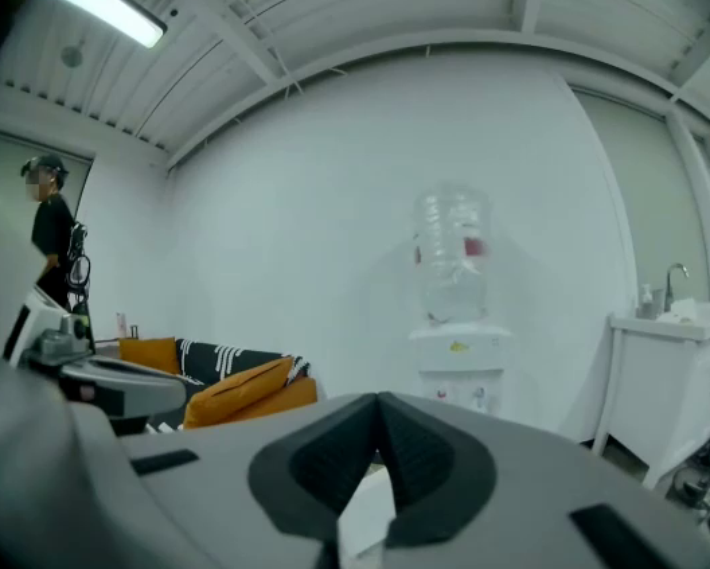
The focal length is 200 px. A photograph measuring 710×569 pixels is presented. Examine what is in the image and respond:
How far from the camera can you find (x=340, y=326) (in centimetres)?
104.6

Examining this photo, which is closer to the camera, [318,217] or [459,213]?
[459,213]

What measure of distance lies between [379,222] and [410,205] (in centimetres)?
17.8

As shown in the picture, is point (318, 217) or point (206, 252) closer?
point (318, 217)

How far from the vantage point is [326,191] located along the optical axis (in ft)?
3.743

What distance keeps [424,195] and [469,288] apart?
1.185 ft

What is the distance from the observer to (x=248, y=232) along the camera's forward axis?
53.45 inches

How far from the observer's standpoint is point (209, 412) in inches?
20.74

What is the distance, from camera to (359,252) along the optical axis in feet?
3.394

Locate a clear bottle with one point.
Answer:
[453, 253]

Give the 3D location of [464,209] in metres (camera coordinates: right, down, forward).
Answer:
(0.342, -0.243, 0.570)

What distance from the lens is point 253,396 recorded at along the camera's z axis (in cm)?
70.4

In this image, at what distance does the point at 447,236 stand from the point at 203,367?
1.864 meters

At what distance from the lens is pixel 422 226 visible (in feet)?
2.128

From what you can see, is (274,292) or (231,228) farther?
(231,228)

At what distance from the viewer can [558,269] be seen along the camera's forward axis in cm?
67.0

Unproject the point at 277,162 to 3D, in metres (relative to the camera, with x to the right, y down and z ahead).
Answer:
(-0.570, -0.883, 1.326)

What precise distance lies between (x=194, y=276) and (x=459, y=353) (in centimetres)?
206.2
